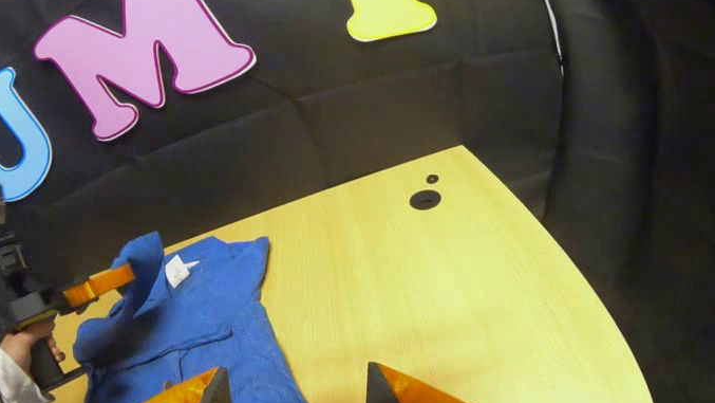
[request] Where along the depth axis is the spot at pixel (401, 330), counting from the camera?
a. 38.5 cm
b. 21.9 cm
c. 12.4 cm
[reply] a
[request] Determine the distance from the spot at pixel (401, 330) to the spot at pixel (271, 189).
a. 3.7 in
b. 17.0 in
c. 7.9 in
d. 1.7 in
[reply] b
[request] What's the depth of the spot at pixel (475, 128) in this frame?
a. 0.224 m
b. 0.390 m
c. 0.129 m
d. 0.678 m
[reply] d
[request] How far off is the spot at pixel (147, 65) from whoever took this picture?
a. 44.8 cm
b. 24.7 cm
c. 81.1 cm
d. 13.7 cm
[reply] a
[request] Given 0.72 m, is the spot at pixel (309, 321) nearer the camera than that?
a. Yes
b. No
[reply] a
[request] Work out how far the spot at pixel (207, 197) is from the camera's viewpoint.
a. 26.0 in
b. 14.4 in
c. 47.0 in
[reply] a
